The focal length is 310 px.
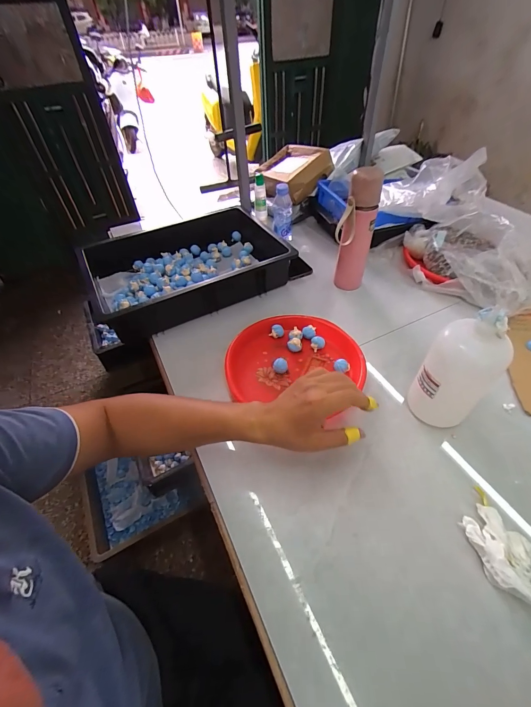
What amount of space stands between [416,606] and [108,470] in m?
1.106

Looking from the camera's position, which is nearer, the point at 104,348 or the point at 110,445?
the point at 110,445

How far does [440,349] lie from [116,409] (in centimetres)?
46.1

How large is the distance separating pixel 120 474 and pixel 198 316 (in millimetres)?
795

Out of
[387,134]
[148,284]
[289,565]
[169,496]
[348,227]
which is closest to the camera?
[289,565]

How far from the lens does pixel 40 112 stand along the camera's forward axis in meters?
1.503

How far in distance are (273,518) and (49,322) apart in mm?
1810

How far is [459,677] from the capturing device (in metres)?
0.332

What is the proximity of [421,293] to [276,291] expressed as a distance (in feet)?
1.125

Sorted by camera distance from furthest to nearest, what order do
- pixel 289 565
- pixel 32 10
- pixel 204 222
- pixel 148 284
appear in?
1. pixel 32 10
2. pixel 204 222
3. pixel 148 284
4. pixel 289 565

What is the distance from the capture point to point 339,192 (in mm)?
965

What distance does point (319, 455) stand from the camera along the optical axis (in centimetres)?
47.9

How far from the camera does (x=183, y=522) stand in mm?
1010

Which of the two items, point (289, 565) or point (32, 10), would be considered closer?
point (289, 565)

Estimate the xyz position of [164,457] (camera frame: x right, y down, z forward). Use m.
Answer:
(-0.351, 0.359, 1.086)

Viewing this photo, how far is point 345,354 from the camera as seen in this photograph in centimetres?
59.7

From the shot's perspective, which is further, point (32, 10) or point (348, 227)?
point (32, 10)

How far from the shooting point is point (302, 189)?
949mm

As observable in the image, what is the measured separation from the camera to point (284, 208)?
0.842 meters

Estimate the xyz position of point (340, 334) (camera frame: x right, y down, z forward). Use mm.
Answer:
(149, -37, 620)

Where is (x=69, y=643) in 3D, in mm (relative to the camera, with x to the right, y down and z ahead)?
(-175, 260, 281)

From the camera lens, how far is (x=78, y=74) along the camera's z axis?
1.439 m

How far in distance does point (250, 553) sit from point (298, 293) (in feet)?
1.804
